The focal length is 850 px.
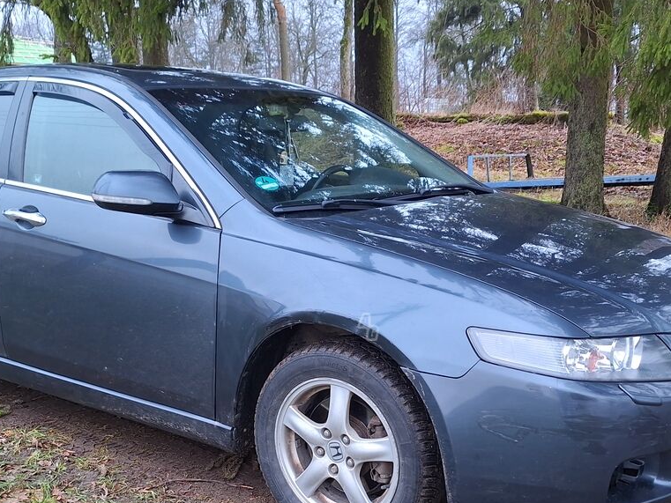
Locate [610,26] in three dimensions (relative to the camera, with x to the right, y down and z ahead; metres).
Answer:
(2.46, -1.99, 7.73)

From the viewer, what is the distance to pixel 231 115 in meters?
3.86

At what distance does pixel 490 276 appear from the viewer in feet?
9.45

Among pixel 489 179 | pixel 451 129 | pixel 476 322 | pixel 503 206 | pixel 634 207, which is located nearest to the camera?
pixel 476 322

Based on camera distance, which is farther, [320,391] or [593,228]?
[593,228]

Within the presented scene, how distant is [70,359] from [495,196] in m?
2.12

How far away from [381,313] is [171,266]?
0.95 meters

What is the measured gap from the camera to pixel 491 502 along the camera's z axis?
2.74 m

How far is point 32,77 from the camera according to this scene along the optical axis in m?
4.16

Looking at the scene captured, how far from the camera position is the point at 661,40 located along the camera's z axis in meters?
7.07

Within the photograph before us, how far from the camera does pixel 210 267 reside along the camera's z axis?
10.8 ft

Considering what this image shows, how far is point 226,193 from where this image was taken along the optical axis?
3.39 m

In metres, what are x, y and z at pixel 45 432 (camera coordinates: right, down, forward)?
(-1.42, 0.89, 4.16)

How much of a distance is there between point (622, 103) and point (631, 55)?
177 centimetres

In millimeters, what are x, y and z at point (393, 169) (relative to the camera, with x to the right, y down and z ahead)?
(280, -386, 4113)

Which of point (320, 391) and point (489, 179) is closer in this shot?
point (320, 391)

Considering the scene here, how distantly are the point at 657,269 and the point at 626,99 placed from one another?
5441 mm

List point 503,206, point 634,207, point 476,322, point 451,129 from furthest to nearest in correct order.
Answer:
point 451,129, point 634,207, point 503,206, point 476,322

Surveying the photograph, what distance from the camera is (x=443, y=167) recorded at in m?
4.43

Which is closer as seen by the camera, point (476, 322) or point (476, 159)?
point (476, 322)

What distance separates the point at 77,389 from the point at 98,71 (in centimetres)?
142

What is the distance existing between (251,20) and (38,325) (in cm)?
895

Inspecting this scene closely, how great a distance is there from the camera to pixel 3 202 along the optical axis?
13.1ft
